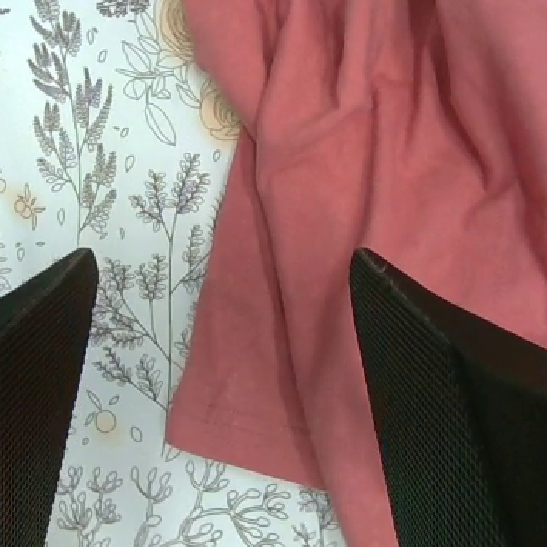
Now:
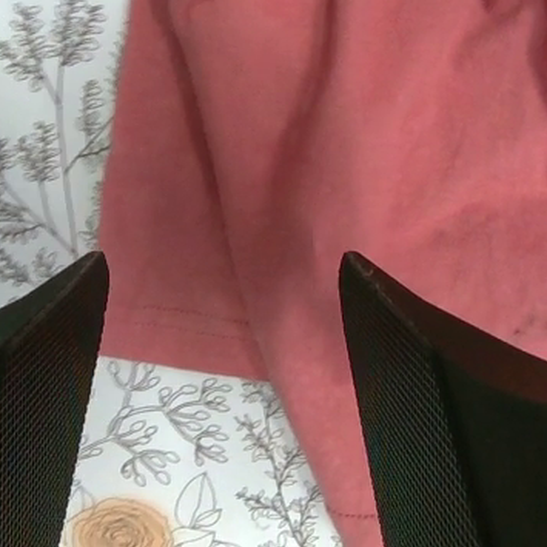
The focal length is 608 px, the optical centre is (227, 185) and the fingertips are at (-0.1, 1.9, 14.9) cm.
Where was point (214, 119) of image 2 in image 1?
[284, 253]
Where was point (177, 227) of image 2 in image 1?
[251, 341]
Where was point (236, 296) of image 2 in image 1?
[297, 405]
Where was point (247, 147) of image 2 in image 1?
[307, 276]
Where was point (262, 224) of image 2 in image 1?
[319, 339]
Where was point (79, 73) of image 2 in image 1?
[188, 219]
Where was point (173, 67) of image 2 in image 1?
[255, 218]
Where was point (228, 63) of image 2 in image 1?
[296, 215]
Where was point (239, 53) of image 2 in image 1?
[304, 208]
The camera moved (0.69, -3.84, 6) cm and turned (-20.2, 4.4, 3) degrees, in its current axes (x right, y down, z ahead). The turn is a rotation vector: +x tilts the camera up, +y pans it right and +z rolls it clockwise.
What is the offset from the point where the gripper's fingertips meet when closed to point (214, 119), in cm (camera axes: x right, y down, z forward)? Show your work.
In image 1: (284, 253)
Lens distortion: small
Corrected for the turn = (284, 253) rotated by (20.2, -4.4, -3) degrees = (235, 34)
Disparity in y = 34 - 119 = -85 px
Pixels from centre = 34 - 185 = -151 px
Depth = (focal length * move down - pixels from centre * move ahead) / disparity = (608 * (-3.84) - (-151) * 6) / (-85) = (-2334.72 - (-906)) / (-85) = -1428.72 / (-85) = 16.8 cm
Right of the camera = (x - centre x) * depth / focal length = (214 - 227) * 16.8 / 608 = -0.4 cm
Down from the camera = (y - centre y) * depth / focal length = (119 - 185) * 16.8 / 608 = -1.8 cm
Offset = (right, down, depth) - fingertips = (-0.4, -1.8, 16.8) - (-0.1, 1.9, 14.9) = (-0.3, -3.7, 1.9) cm
If I closed now, would that point be between the fingertips? no
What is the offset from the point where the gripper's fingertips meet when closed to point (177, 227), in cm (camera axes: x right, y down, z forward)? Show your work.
In image 1: (251, 341)
Lens distortion: small
Corrected for the turn = (251, 341) rotated by (20.2, -4.4, -3) degrees = (206, 123)
Disparity in y = 123 - 227 = -104 px
Pixels from centre = 123 - 185 = -62 px
Depth = (focal length * move down - pixels from centre * move ahead) / disparity = (608 * (-3.84) - (-62) * 6) / (-104) = (-2334.72 - (-372)) / (-104) = -1962.72 / (-104) = 18.9 cm
Right of the camera = (x - centre x) * depth / focal length = (177 - 227) * 18.9 / 608 = -1.6 cm
Down from the camera = (y - centre y) * depth / focal length = (227 - 185) * 18.9 / 608 = 1.3 cm
Offset = (right, down, depth) - fingertips = (-1.6, 1.3, 18.9) - (-0.1, 1.9, 14.9) = (-1.5, -0.6, 4.0) cm
If I closed now, would that point be between the fingertips? no
